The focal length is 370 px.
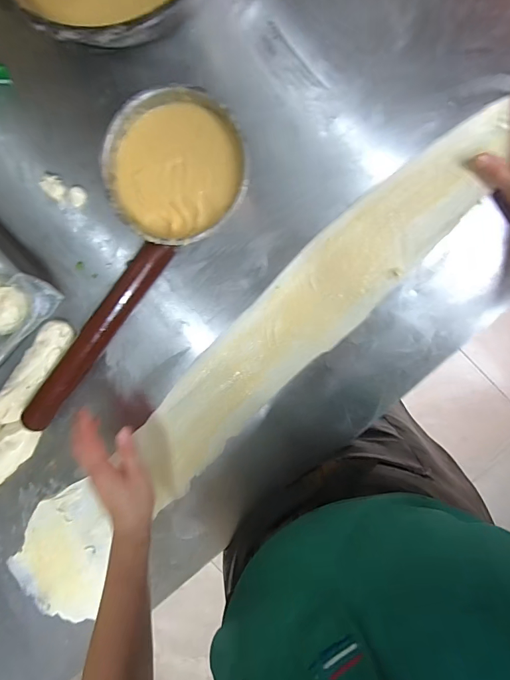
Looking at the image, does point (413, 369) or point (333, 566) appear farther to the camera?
point (413, 369)

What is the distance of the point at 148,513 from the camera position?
0.433 meters

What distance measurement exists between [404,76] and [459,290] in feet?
0.859

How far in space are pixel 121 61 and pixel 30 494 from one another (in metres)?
0.621

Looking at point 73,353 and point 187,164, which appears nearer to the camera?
point 187,164

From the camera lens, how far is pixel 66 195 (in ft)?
1.631

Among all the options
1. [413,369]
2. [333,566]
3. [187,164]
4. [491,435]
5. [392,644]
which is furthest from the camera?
[491,435]

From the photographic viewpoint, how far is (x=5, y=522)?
557mm

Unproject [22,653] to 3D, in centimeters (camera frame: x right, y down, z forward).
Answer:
(-41.5, 56.0, 64.6)

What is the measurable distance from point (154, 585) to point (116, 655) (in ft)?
0.595

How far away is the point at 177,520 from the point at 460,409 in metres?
1.143

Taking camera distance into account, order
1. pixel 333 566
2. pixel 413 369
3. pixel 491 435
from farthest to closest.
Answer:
pixel 491 435
pixel 413 369
pixel 333 566

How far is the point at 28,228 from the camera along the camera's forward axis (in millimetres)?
515

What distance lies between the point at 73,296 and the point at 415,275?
45.5 cm

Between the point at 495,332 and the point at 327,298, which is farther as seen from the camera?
the point at 495,332

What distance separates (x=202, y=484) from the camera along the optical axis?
524 mm

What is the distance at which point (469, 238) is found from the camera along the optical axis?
0.458 m

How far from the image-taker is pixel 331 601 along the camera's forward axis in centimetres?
22.5

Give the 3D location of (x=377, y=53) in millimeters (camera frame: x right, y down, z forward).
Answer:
(145, -341, 454)

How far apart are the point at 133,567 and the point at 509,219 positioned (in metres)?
0.591

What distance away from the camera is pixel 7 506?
1.814 feet

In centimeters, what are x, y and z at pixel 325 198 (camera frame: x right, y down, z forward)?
(8.8, -17.8, 47.6)

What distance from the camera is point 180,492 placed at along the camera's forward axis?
0.523m
